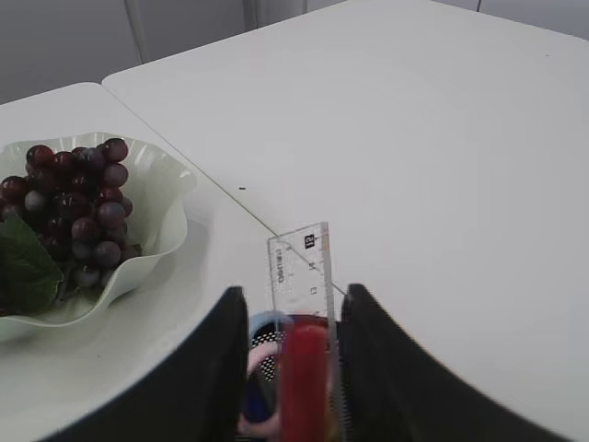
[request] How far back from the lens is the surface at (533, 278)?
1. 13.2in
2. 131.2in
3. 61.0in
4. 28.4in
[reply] 1.
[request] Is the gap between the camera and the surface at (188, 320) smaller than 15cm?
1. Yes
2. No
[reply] 2.
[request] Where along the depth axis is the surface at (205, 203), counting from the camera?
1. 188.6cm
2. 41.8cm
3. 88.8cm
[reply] 2.
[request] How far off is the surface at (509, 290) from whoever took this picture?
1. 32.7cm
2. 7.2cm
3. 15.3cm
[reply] 1.
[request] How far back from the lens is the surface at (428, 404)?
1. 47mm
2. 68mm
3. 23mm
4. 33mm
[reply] 2.
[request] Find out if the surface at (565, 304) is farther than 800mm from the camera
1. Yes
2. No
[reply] 2.
